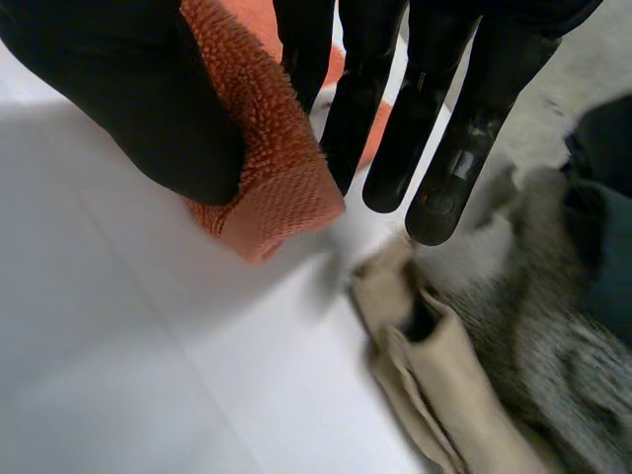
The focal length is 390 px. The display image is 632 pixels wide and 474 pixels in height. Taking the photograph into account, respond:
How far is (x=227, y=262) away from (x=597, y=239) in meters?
0.13

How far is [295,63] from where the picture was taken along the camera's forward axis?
0.466 feet

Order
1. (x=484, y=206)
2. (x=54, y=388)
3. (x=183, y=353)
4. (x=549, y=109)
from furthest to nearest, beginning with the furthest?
(x=549, y=109) > (x=484, y=206) > (x=183, y=353) > (x=54, y=388)

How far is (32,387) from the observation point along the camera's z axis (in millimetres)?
80

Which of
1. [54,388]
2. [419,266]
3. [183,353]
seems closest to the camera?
[54,388]

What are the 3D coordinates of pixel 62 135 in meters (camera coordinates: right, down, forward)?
(-0.071, -0.028, 0.110)

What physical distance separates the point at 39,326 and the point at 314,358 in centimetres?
8.6

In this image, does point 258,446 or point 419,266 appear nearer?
point 258,446

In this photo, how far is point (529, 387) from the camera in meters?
0.12

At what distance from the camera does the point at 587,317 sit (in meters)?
0.11

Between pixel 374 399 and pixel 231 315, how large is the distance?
7.0cm

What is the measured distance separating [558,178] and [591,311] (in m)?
0.13

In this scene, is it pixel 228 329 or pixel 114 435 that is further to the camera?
pixel 228 329

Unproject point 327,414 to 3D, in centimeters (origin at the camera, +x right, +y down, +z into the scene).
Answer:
(0.5, 6.2, 13.3)

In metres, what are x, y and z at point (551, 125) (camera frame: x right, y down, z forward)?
(0.313, -0.141, 0.505)

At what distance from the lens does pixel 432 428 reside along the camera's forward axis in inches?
5.51

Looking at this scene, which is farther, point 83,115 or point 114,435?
point 83,115

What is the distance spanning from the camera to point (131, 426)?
0.09m

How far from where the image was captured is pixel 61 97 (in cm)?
11.6

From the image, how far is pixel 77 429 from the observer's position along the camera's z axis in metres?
0.08

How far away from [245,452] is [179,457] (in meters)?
0.02

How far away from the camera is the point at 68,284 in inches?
3.69

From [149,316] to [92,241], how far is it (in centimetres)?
2.5
